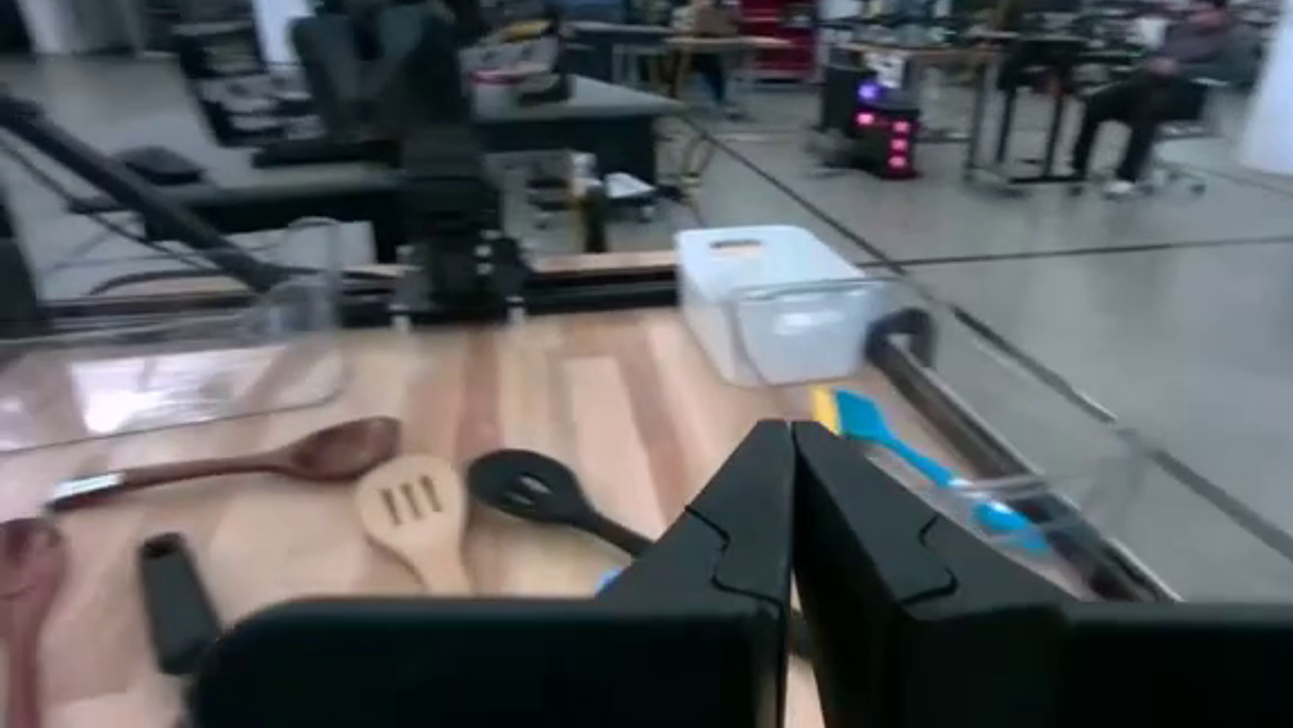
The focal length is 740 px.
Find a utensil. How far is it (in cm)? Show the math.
Pixel: (408, 492)
Endpoints: (365, 528), (462, 523)
Size in the image = √((462 - 365)² + (528 - 523)²) = 97 px
Physical size ≈ 5.6 cm
Depth = focal length · physical size / size in the image = 740 · 5.6 / 97 = 42.7 cm
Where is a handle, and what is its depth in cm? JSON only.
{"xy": [82, 492], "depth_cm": 44.6}
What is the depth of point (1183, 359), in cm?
273.1
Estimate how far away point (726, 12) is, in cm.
516.0
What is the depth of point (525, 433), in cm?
54.6
